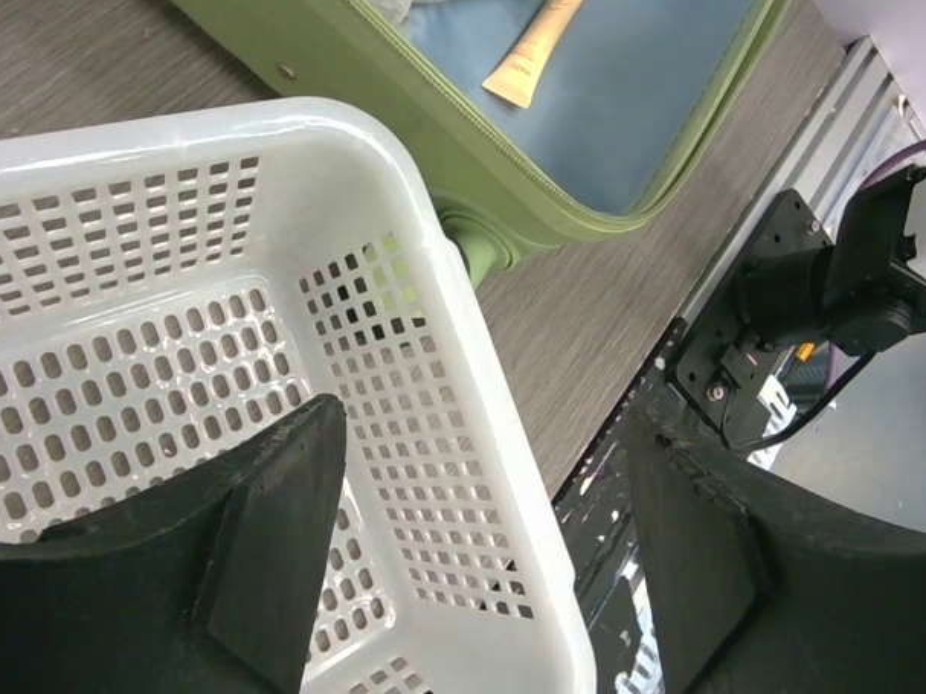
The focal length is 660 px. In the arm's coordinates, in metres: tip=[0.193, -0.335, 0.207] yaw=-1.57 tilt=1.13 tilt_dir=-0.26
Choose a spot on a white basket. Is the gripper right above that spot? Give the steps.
White basket: at (128, 281)
Going straight down, the gripper lands at: (293, 435)
Offset right in the picture: about -0.075 m
Offset up in the picture: about 0.060 m
Picture right, in the arm's axes = (cos(yaw), sin(yaw)) = (cos(-1.57), sin(-1.57)) = (0.001, -1.000)
Picture up, in the arm's axes = (-sin(yaw), cos(yaw)) = (1.000, 0.001)
Move = offset right * picture right + offset up * picture up = -0.075 * (0.001, -1.000) + 0.060 * (1.000, 0.001) = (0.060, 0.075) m
Goal = tip + move = (0.193, -0.335) + (0.060, 0.075) = (0.253, -0.260) m
Length of the move = sqrt(0.060^2 + 0.075^2) = 0.096 m
Lined up (within 0.02 m)? 0.096 >= 0.02, so no
